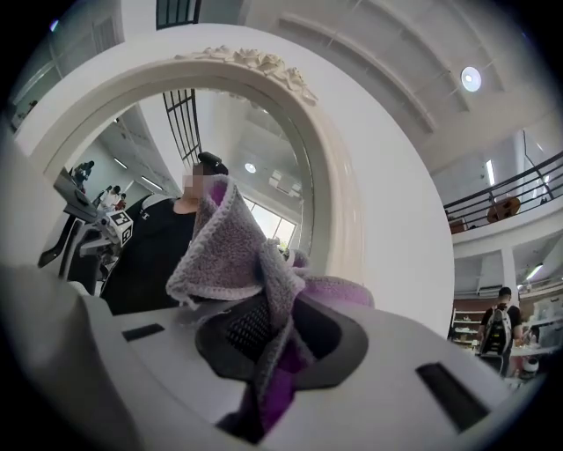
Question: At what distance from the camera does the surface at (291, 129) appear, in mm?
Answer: About 186mm.

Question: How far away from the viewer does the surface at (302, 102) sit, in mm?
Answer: The camera is 154mm from the surface at (302, 102).

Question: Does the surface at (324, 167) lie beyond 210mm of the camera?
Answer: No.

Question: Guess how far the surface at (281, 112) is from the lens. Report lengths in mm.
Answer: Depth: 185mm.

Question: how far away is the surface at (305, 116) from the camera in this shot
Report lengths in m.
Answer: About 0.153m.

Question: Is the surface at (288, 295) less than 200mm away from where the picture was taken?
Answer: Yes.

